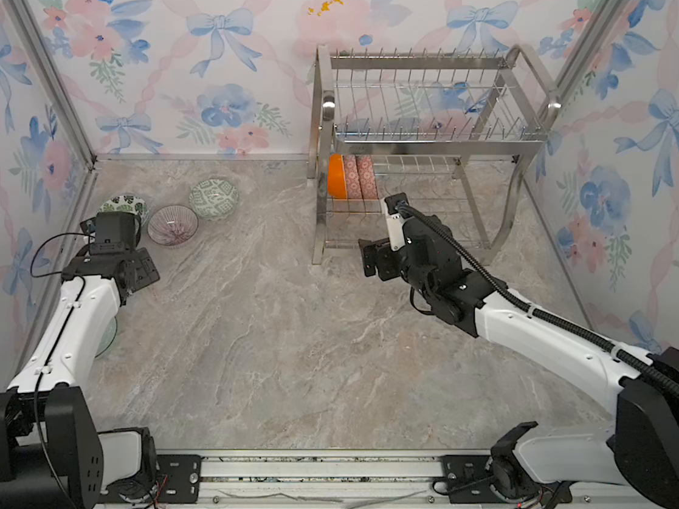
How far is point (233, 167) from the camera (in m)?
1.21
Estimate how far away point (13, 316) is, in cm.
92.4
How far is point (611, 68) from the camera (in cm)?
94.9
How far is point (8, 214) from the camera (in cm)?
90.9
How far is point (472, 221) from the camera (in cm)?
106.1
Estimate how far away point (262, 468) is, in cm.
78.0
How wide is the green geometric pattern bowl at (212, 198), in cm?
11.3
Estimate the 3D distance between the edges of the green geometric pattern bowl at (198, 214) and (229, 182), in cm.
10.8
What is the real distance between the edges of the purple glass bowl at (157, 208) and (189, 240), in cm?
10.5
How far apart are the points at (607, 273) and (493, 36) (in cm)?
55.8
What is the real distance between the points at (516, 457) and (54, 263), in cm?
99.7
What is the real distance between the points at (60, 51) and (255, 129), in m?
0.49
